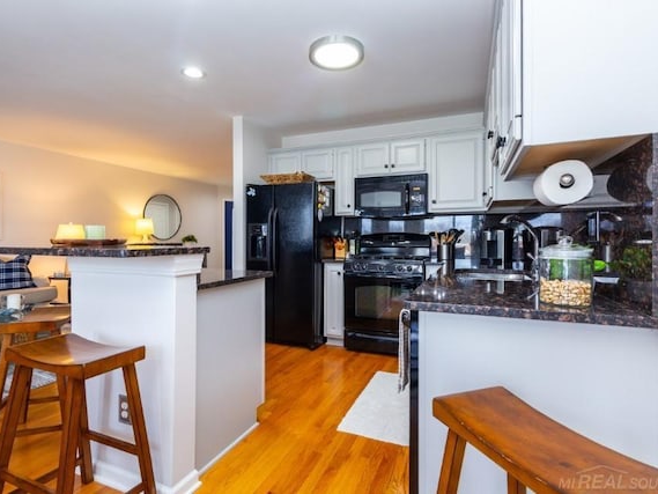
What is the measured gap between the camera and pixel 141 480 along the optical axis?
1431mm

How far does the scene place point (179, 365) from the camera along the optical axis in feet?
4.82

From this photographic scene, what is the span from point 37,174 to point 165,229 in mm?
2207

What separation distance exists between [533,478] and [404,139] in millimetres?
3243

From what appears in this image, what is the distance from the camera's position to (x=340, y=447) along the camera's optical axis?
6.13 ft

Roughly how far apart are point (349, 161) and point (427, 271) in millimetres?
1364

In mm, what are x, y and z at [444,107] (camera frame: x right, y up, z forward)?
(1056, 1277, 3315)

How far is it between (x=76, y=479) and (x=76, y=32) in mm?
2369

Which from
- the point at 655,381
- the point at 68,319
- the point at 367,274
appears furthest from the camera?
the point at 367,274

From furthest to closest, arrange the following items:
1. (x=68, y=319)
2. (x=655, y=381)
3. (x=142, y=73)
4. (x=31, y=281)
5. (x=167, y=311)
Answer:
(x=31, y=281) > (x=142, y=73) > (x=68, y=319) > (x=167, y=311) > (x=655, y=381)

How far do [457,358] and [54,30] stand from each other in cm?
274

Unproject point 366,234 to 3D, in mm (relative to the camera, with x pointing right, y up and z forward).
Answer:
(400, 138, 3918)

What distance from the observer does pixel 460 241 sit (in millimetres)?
3545

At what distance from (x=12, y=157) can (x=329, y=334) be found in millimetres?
4445

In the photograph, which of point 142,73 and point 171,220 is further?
point 171,220

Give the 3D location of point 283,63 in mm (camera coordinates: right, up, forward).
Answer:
(-310, 1266, 2496)

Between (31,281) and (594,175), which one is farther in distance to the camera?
(31,281)

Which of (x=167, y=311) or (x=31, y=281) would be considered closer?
(x=167, y=311)

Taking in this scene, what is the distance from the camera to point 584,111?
1.01 meters

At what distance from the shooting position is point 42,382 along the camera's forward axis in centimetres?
266

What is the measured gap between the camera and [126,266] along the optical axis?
4.99 feet

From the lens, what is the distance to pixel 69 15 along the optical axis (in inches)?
77.1

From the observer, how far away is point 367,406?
7.58 ft
